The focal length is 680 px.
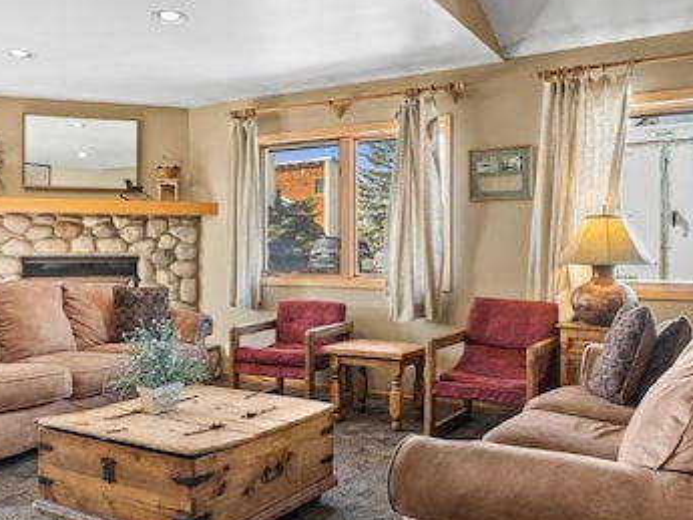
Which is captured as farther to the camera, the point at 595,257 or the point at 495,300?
the point at 495,300

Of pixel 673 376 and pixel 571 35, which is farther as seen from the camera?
pixel 571 35

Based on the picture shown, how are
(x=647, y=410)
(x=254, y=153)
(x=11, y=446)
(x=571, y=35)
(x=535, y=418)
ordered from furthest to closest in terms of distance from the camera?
(x=254, y=153)
(x=571, y=35)
(x=11, y=446)
(x=535, y=418)
(x=647, y=410)

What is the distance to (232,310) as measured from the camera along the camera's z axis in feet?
19.4

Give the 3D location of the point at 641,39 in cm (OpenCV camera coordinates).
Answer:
(183, -137, 413)

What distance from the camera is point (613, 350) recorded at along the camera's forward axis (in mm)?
2954

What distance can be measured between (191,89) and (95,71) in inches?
31.5

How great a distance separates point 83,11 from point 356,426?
115 inches

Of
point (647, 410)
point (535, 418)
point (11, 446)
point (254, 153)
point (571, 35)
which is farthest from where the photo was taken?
point (254, 153)

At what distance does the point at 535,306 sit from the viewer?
427 centimetres

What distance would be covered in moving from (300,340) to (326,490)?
84.7 inches

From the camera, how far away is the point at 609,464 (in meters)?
1.51

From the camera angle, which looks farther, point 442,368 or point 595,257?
point 442,368

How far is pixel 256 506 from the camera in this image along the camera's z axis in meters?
2.65

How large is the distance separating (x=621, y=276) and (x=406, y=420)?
1678 mm

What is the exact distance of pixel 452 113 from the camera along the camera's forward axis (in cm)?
480

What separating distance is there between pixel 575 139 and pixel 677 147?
623 millimetres

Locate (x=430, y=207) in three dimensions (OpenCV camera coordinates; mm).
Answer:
(597, -371, 4755)

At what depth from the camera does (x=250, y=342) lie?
18.8 ft

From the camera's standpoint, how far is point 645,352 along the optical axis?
2843mm

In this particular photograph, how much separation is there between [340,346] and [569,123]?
6.83 ft

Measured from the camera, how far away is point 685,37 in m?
4.00

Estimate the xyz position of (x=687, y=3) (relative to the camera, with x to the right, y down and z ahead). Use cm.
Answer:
(198, -149, 384)
